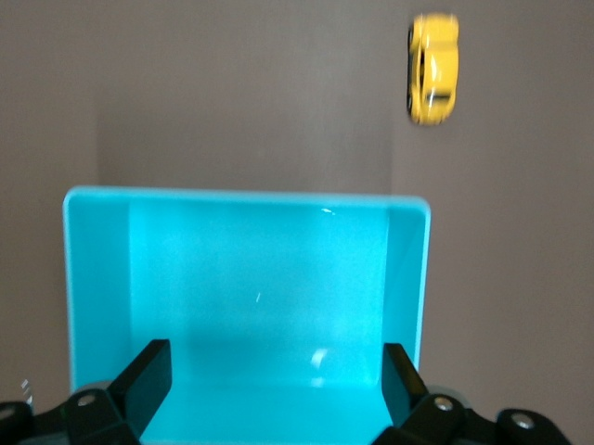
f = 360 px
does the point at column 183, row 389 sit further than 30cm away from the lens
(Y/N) Y
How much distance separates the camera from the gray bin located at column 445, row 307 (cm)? This photo doesn't show any gray bin.
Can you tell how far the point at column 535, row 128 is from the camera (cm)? roughly 40.2cm
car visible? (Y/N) Y
